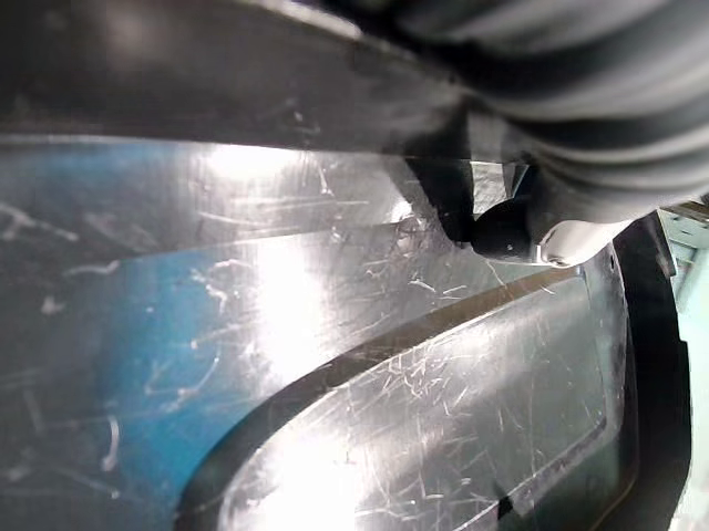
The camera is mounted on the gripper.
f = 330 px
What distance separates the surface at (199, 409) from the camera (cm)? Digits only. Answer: 6.5
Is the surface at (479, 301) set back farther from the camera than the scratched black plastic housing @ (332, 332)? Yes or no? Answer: yes
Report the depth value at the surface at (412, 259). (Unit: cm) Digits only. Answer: 9.4
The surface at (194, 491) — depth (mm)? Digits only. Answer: 69
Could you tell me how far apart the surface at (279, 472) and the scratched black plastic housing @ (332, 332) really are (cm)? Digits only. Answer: 4.7
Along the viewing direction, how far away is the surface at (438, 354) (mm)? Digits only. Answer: 102
